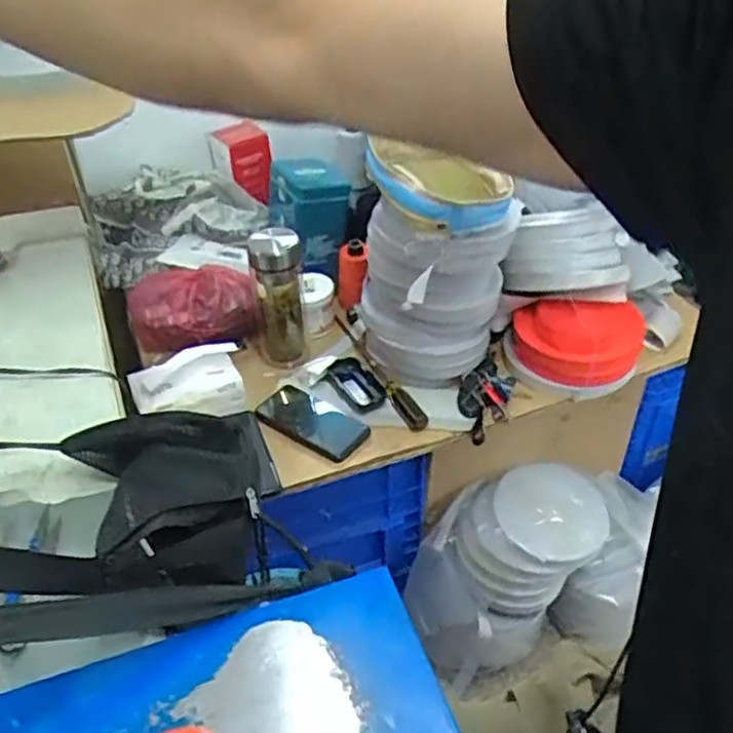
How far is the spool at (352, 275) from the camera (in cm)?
122.8
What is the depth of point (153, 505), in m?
0.491
